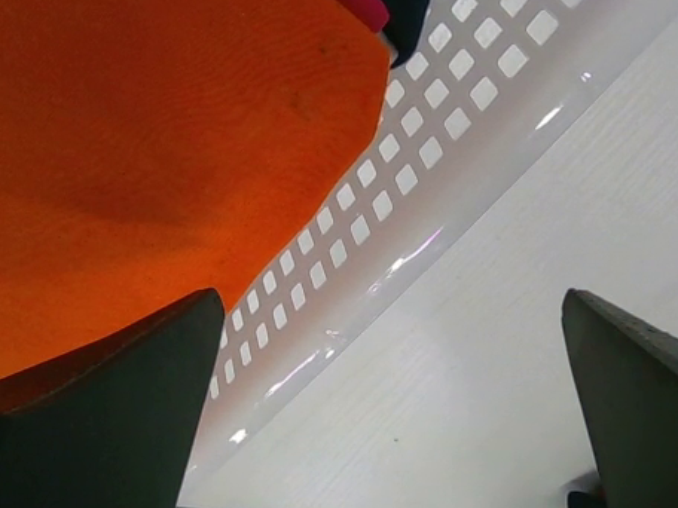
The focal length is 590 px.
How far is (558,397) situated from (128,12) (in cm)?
38.4

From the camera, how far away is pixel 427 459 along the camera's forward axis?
0.447 m

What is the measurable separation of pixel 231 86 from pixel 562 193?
0.200 meters

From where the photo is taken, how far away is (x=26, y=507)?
0.077 metres

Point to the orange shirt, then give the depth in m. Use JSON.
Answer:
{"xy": [112, 91], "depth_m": 0.129}

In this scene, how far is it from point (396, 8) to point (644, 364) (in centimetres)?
11.1

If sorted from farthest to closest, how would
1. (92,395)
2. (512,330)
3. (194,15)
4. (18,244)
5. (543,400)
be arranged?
(543,400) > (512,330) > (18,244) > (194,15) > (92,395)

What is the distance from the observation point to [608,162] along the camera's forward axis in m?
0.271

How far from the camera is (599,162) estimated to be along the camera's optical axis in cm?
27.1

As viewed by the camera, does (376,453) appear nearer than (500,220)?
No

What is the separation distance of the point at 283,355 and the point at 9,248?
0.079 m

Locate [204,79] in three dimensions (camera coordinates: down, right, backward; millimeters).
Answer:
(-39, -30, -133)

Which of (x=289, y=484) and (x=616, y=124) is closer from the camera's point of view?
(x=616, y=124)

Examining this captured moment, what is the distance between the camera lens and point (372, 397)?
1.244 feet

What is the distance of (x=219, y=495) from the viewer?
440 mm

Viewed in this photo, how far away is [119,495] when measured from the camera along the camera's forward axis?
0.101m

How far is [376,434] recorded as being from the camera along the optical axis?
1.349 ft

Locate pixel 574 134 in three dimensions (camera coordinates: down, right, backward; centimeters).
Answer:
(-5.5, 10.9, -25.9)
